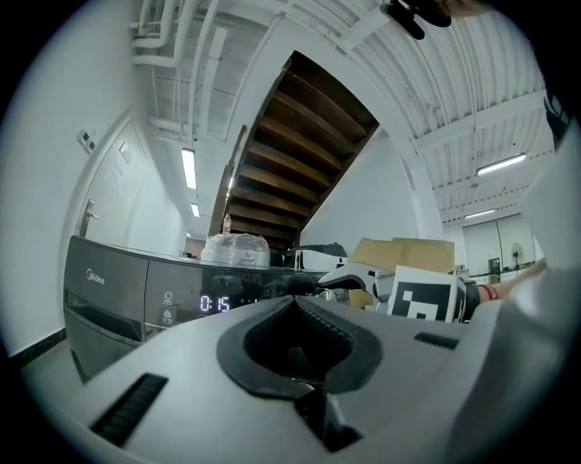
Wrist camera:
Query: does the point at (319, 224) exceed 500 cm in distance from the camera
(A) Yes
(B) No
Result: (B) No
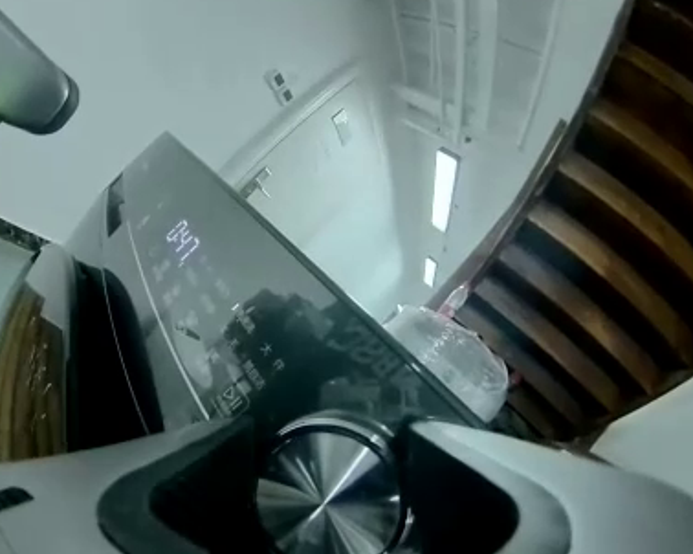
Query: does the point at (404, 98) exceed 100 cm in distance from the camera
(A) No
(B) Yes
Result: (B) Yes
